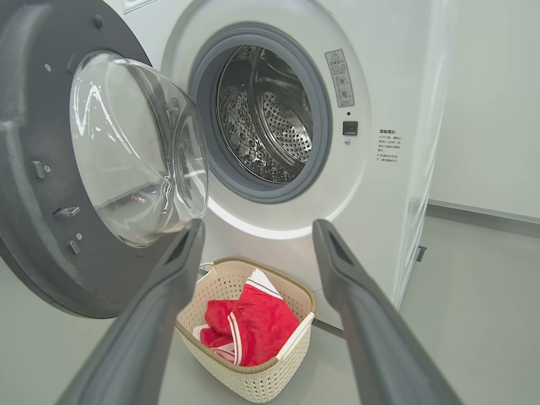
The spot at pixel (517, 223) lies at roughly 36 in from the camera.
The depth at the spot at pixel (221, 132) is 23 in.
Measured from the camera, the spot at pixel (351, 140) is 17 in away.
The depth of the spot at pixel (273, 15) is 16 in.
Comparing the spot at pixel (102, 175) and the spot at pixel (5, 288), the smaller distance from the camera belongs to the spot at pixel (102, 175).
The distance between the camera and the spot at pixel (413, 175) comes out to 16 in.
